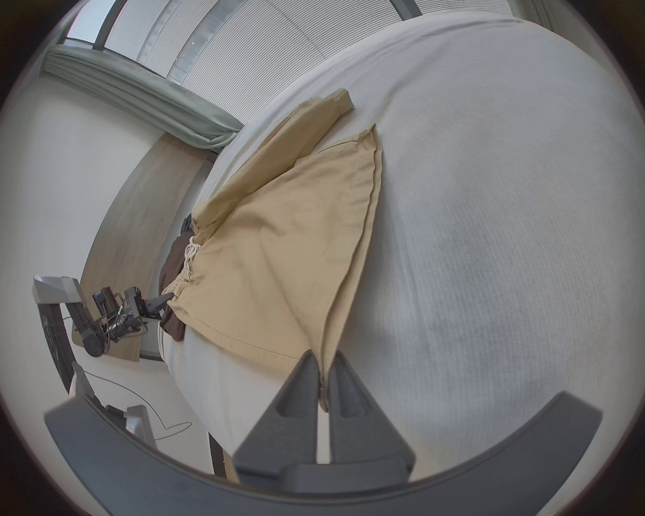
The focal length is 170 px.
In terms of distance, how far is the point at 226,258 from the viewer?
0.231 metres

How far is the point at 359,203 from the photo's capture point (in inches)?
5.12

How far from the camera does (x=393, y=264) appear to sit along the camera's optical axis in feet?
0.366

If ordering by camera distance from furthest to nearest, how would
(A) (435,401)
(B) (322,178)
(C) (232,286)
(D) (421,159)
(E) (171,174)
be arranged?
(E) (171,174) > (C) (232,286) > (B) (322,178) > (D) (421,159) > (A) (435,401)

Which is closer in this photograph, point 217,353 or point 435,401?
point 435,401

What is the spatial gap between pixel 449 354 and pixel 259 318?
0.503 ft

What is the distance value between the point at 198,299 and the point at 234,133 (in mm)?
1317

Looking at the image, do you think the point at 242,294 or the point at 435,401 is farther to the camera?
the point at 242,294

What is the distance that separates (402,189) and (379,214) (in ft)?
0.090

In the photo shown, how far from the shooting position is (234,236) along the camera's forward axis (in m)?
0.239

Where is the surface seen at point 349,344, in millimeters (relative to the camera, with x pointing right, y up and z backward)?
(19, -59, -112)

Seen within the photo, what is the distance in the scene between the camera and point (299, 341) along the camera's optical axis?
0.407 ft

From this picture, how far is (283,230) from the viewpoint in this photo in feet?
0.556

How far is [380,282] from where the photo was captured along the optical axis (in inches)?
4.48

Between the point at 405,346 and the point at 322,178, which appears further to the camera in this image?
the point at 322,178

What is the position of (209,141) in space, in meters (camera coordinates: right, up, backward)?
(-0.804, 0.827, -0.955)

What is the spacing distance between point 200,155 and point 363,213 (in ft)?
4.859

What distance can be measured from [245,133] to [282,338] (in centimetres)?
104.9

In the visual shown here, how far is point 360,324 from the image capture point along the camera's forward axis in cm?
11.3

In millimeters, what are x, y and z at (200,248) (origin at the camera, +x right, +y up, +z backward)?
(-237, 19, -297)

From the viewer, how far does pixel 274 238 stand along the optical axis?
0.173m

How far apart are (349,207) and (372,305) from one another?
77mm

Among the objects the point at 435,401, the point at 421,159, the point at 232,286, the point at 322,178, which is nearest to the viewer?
the point at 435,401
